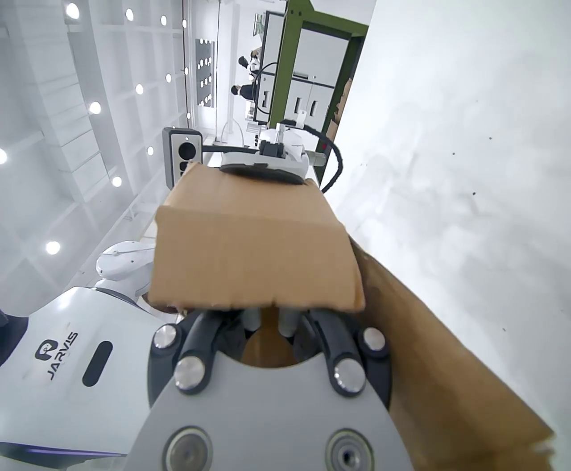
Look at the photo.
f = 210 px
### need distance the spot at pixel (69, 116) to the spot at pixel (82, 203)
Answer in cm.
148.1 centimeters

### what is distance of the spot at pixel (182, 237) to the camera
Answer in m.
0.081 meters

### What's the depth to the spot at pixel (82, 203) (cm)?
368.0 centimeters

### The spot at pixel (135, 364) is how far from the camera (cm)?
34.9 centimeters

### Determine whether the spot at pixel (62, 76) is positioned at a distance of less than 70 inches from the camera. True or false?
false

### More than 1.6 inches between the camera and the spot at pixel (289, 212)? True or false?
true

